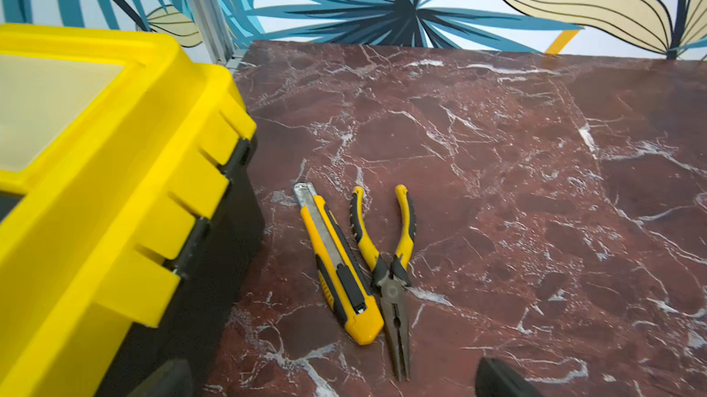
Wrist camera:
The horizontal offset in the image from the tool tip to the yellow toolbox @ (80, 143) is 10 cm to the left.
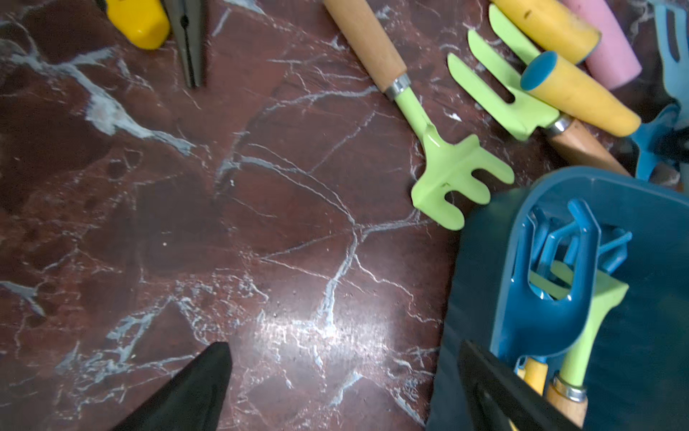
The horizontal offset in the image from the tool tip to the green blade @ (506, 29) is 13 cm to the right.
